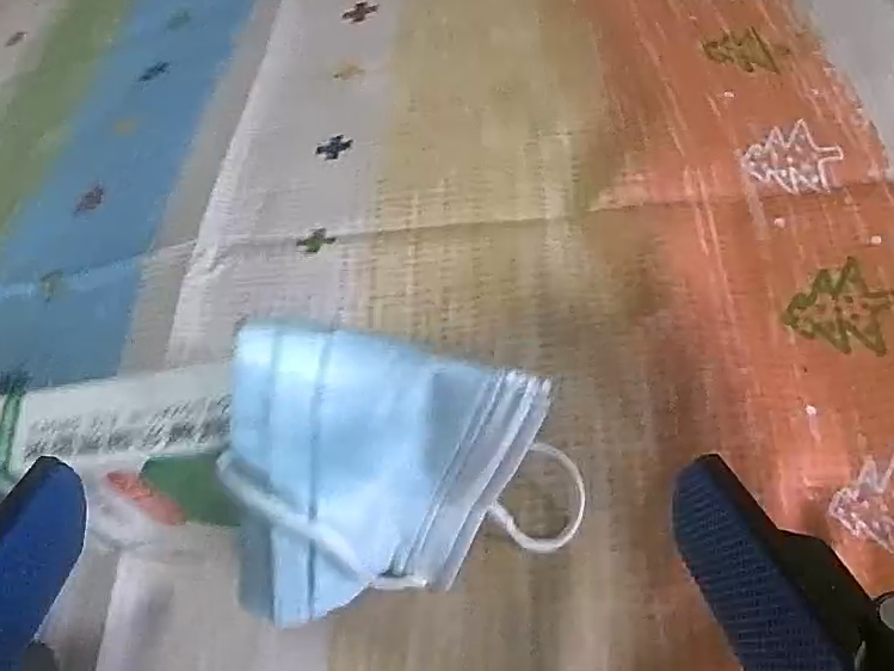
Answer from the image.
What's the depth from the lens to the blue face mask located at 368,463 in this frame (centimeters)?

15.6 cm

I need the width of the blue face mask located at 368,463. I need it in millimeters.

72 mm

